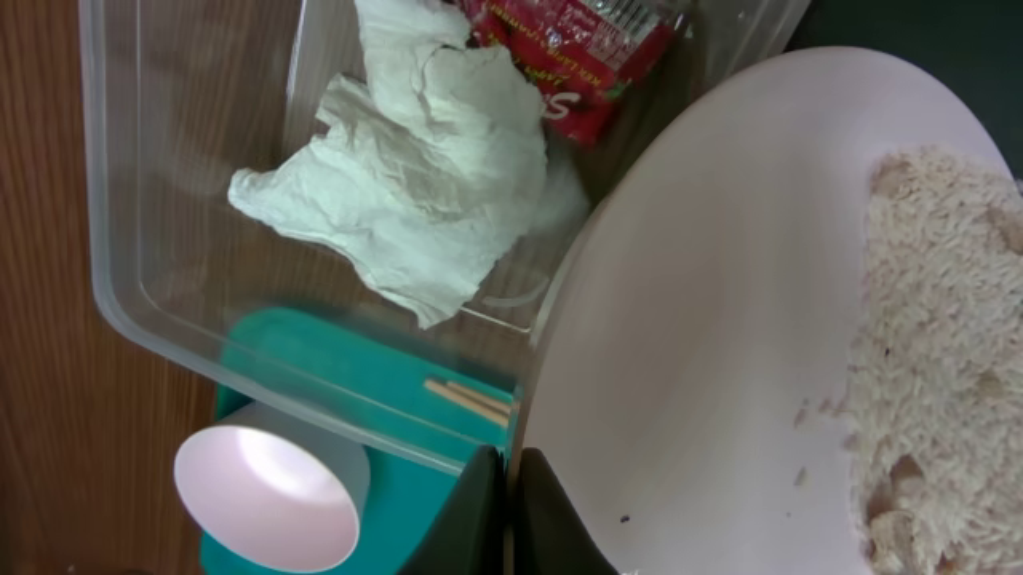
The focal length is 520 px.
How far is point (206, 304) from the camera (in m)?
0.248
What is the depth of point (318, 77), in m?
0.235
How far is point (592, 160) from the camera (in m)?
0.233
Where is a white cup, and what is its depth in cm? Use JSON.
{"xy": [272, 476], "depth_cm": 34.6}
